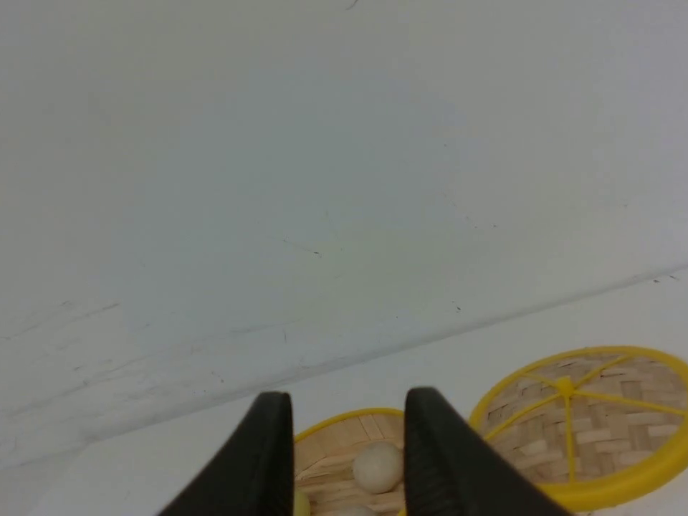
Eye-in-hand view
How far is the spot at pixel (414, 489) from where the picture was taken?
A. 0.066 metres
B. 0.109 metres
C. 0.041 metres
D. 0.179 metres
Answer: B
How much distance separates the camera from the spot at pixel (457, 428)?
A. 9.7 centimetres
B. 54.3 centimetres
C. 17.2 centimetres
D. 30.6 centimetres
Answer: A
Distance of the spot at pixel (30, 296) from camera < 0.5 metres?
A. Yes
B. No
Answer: B
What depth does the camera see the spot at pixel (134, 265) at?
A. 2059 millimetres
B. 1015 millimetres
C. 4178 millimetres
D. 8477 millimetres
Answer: B
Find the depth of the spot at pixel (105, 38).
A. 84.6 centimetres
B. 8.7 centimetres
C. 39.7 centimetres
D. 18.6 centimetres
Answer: A
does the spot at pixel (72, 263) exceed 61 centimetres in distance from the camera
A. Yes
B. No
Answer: A
